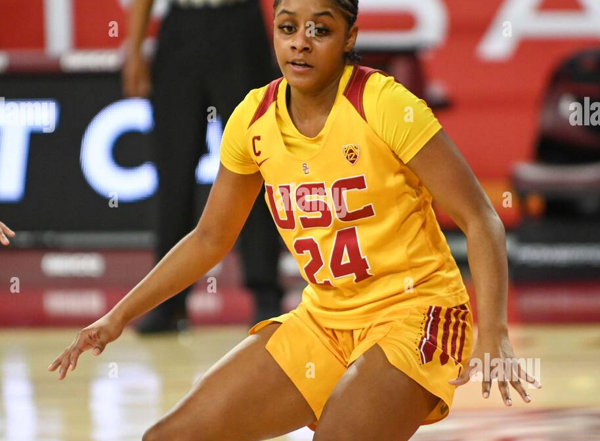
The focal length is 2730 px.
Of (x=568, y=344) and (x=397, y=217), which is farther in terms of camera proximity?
(x=568, y=344)

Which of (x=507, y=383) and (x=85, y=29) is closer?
(x=507, y=383)

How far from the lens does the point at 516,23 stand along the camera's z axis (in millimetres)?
18624

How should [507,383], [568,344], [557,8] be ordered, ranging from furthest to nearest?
[557,8] → [568,344] → [507,383]

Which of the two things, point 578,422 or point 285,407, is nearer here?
point 285,407

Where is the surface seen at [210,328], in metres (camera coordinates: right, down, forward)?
(-0.47, 0.56, 14.24)

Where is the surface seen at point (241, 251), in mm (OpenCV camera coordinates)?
(-283, 147, 13173)

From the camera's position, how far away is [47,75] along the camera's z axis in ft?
56.1

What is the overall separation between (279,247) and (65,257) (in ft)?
11.6

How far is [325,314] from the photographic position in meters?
6.82

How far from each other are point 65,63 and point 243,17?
12.9 ft

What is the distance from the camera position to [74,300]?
16.1 metres

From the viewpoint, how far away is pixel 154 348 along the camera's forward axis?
1314cm

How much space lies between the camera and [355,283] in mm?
6733

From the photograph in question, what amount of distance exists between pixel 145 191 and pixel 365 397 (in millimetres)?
10603

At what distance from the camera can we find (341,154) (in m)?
6.64

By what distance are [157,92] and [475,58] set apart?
212 inches

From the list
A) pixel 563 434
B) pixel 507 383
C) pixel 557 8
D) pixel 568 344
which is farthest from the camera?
pixel 557 8

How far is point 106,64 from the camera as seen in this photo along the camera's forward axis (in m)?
16.9

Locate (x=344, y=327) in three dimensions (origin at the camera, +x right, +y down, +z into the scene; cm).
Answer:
(11, 26, 676)

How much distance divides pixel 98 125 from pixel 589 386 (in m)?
6.27

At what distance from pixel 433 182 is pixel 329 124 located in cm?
36

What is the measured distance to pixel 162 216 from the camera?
1371 cm
